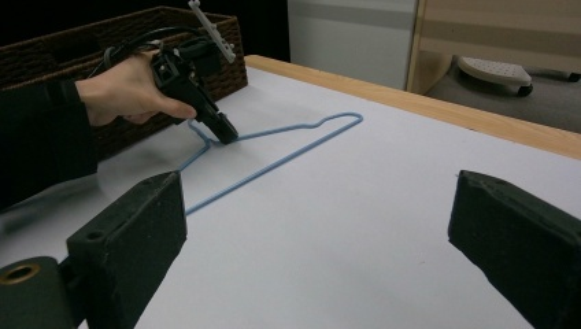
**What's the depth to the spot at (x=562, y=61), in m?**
Around 1.05m.

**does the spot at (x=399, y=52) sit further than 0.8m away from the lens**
Yep.

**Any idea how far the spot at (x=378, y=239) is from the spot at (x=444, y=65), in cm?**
Around 178cm.

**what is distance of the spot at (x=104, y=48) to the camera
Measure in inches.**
Around 23in.

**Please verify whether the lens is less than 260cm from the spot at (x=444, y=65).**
Yep.

